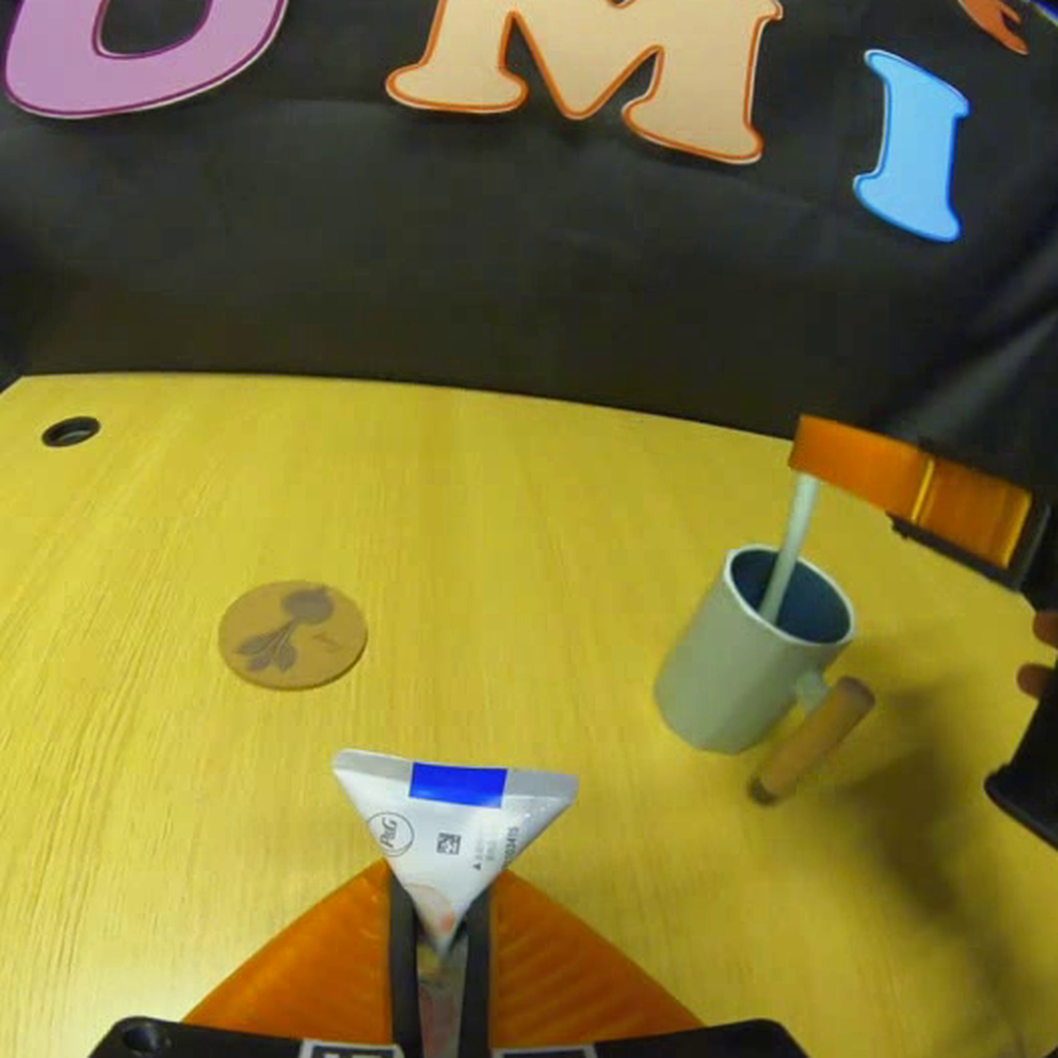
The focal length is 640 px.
The range from the camera to the toothpaste located at (455, 821) is 12.5 centimeters.
From where the picture was taken, the round coaster is about 35.3 centimeters away.
To fit around the round coaster, the fingers should spread 8.5 centimeters.
